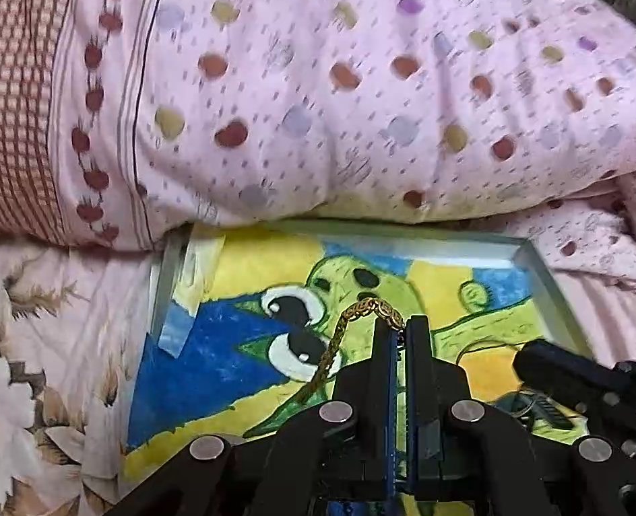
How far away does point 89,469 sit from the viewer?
200mm

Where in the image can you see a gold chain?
[356,313]

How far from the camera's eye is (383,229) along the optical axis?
1.205 ft

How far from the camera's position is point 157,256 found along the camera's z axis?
330 millimetres

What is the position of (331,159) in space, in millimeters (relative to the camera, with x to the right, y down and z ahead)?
(8, -62, 256)

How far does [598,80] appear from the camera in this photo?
0.867 feet

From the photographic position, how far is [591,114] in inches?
10.28

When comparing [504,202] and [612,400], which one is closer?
[612,400]

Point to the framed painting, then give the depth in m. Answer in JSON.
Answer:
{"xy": [481, 261], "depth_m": 0.400}

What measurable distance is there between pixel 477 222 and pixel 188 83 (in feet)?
1.07

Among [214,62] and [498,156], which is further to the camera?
[498,156]

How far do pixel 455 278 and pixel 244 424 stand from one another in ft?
0.78

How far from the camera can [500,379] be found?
314mm

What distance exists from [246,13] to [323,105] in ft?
0.28

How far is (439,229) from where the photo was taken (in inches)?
14.78

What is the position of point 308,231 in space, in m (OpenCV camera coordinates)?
(-0.008, -0.023, 0.356)

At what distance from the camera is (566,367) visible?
155 mm

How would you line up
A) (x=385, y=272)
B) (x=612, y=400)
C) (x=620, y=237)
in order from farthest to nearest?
(x=620, y=237) → (x=385, y=272) → (x=612, y=400)

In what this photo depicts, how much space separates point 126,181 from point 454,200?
0.23 metres
